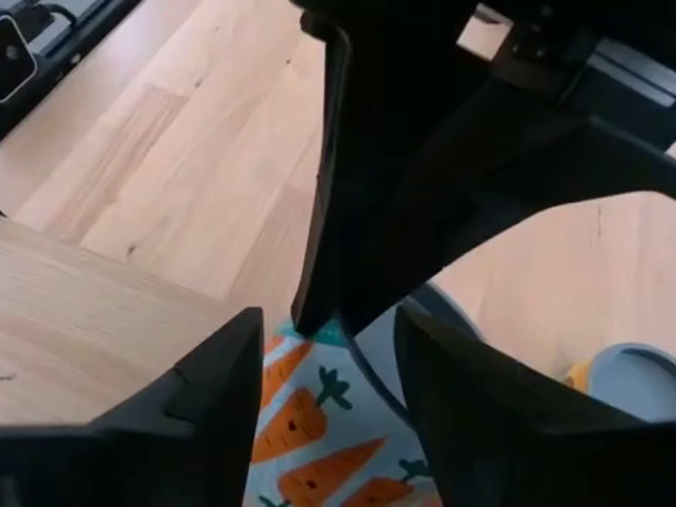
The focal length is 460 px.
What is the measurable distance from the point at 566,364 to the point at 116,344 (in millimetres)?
243

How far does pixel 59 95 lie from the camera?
31.1 cm

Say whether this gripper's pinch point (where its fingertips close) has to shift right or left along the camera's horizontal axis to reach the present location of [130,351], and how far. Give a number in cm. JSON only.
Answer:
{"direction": "left", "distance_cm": 9.0}

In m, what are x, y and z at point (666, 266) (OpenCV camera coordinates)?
(0.215, 0.009, 0.321)

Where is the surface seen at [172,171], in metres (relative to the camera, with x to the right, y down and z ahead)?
(-0.111, -0.055, 0.294)

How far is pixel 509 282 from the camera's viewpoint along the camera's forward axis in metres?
0.295

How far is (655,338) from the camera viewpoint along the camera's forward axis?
0.293m

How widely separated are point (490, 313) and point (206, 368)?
24.0cm

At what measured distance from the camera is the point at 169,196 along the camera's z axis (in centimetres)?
28.5

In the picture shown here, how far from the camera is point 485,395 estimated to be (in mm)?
72

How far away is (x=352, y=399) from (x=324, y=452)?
0.017 meters

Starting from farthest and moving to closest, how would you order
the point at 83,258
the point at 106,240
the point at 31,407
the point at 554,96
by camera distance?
the point at 106,240, the point at 83,258, the point at 31,407, the point at 554,96

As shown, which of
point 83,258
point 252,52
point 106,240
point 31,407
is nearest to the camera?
point 31,407

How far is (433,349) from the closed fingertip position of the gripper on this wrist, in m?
0.028

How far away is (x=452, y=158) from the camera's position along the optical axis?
3.30 inches

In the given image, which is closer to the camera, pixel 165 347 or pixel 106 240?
pixel 165 347

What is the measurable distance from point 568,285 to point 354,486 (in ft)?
0.788

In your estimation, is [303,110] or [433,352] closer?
[433,352]

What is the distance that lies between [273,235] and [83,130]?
156mm

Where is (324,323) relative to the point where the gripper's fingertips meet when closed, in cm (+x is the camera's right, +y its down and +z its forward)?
(-0.3, -0.1, 0.1)

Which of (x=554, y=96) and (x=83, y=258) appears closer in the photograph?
(x=554, y=96)

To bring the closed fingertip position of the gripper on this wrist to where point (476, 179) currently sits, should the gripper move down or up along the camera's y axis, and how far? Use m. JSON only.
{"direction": "up", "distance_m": 0.031}

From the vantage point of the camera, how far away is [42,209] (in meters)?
0.266

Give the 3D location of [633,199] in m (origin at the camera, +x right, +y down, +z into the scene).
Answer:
(0.209, -0.039, 0.346)

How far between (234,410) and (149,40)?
36.8 centimetres

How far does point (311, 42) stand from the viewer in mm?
377

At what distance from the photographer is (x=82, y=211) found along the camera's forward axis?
0.269m
